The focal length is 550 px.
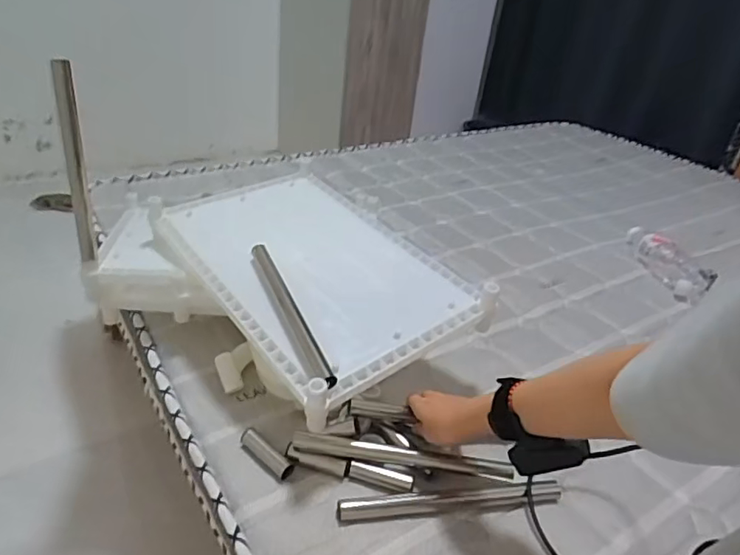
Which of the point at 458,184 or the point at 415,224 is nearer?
the point at 415,224

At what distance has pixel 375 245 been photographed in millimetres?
824

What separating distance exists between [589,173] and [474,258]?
81.8cm

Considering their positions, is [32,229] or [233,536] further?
[32,229]

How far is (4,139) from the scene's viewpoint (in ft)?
6.335

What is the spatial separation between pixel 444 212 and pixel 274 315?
745 mm

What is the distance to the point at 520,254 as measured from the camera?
46.26 inches

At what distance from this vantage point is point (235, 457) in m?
0.640

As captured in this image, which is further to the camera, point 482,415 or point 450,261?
point 450,261

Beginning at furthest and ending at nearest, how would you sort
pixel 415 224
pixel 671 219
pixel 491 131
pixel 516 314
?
1. pixel 491 131
2. pixel 671 219
3. pixel 415 224
4. pixel 516 314

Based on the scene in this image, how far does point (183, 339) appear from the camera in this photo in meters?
0.826

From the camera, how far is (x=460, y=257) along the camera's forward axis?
1.135m

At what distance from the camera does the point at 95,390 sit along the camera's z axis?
1243 mm

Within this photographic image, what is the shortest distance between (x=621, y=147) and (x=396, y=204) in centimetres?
110.1

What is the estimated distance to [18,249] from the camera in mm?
1593

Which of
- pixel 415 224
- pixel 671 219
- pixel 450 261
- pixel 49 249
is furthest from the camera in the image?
pixel 49 249

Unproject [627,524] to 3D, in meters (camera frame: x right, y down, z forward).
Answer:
(0.282, 0.272, 0.623)

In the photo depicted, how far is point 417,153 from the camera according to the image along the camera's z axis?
167.8 cm

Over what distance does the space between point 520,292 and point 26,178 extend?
78.72 inches

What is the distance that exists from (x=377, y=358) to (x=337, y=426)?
0.097 m

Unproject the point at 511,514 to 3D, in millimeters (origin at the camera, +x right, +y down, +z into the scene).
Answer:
(156, 261, 616)

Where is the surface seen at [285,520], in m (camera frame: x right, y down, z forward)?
(-0.091, 0.259, 0.577)

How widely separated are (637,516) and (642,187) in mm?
1290
